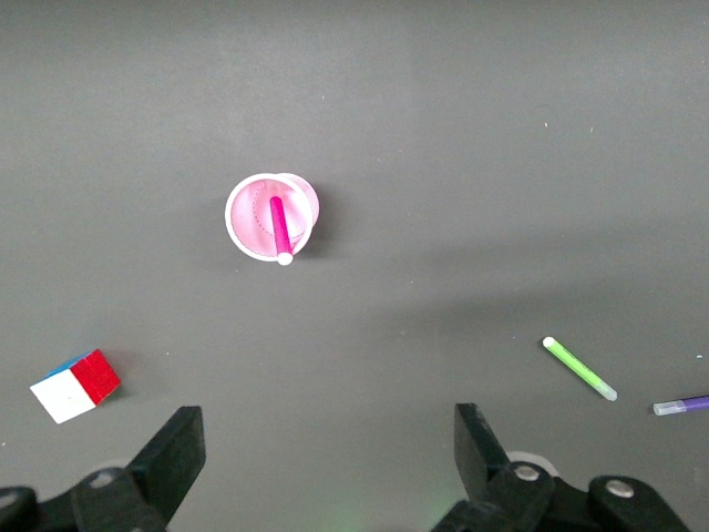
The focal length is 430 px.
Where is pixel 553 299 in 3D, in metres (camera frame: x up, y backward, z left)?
(-0.038, -0.557, -0.254)

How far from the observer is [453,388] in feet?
1.944

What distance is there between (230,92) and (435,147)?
0.817ft

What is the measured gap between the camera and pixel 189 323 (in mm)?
575

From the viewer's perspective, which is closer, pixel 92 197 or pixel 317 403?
pixel 92 197

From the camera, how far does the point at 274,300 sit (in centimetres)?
56.5

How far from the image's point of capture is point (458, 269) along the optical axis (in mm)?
549

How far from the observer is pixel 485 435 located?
0.408ft

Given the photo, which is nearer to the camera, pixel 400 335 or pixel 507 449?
pixel 400 335

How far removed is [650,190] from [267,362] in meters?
0.535

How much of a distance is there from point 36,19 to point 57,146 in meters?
0.137

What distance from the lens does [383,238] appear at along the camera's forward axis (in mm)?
541

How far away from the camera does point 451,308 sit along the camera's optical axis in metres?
0.563

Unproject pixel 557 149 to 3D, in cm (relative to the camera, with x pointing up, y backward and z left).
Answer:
(14.5, -50.8, -23.8)

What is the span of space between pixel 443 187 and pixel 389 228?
8.3 centimetres

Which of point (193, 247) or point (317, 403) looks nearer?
point (193, 247)

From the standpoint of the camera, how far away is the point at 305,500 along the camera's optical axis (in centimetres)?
64.7

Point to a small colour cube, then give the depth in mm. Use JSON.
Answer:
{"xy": [75, 385], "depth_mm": 535}
